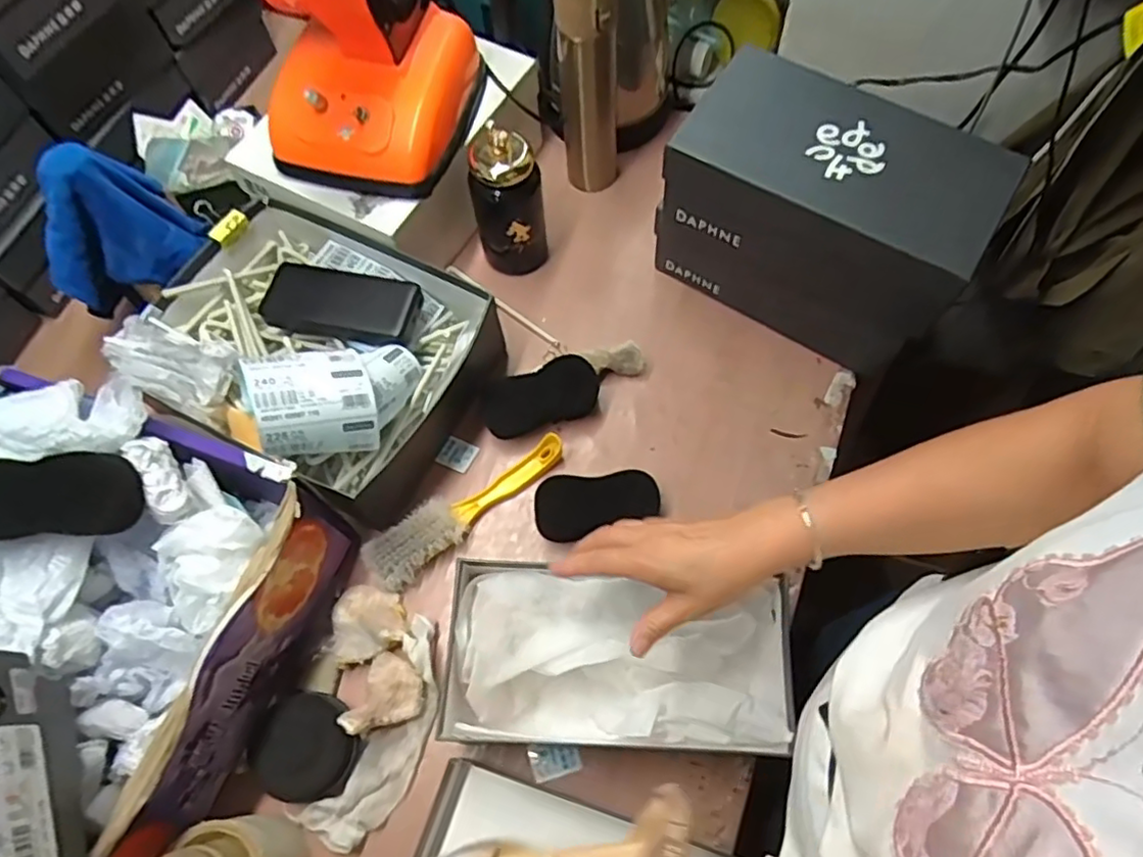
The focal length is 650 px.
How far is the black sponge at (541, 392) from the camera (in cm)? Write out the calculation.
Opposite edges: (483, 414), (600, 378)
True size parallel to the image plane ≈ 13.4 cm
Size in pixels = √((600 - 483)² + (414 - 378)²) = 122 px
Distance = focal length · true size / size in pixels = 650 · 13.4 / 122 = 71.4 cm
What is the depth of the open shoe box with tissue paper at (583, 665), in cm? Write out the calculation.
Opposite edges: (448, 649), (789, 665)
True size parallel to the image plane ≈ 30.9 cm
Size in pixels = √((789 - 448)² + (665 - 649)²) = 341 px
Distance = focal length · true size / size in pixels = 650 · 30.9 / 341 = 58.9 cm
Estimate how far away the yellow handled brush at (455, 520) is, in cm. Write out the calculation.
Opposite edges: (365, 580), (562, 447)
True size parallel to the image plane ≈ 24.5 cm
Size in pixels = √((562 - 365)² + (580 - 447)²) = 238 px
Distance = focal length · true size / size in pixels = 650 · 24.5 / 238 = 66.9 cm
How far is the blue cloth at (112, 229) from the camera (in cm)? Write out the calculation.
Opposite edges: (42, 153), (180, 274)
True size parallel to the image plane ≈ 18.3 cm
Size in pixels = √((180 - 42)² + (274 - 153)²) = 184 px
Distance = focal length · true size / size in pixels = 650 · 18.3 / 184 = 64.6 cm
